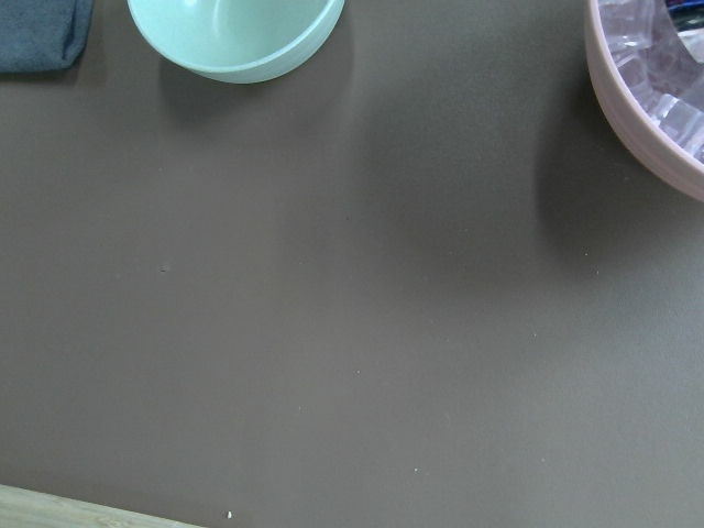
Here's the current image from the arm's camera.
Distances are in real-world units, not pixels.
* **the spot at column 685, row 196 to the spot at column 107, row 330 dist:** 36.1 cm.
* **foreground pick, the spot at column 542, row 344 vs the spot at column 107, row 330:** The spot at column 542, row 344.
* **distance camera to the spot at column 267, row 63:** 27.9 cm.
* **range to the spot at column 273, row 482:** 30.6 cm.
* **the spot at column 266, row 459 depth:** 30.9 cm.
* **measured depth of the spot at column 685, row 196:** 28.0 cm.
* **the spot at column 426, row 131 camera distance:** 31.1 cm.
* **direct distance the spot at column 426, row 131–the spot at column 273, row 482:** 23.2 cm.
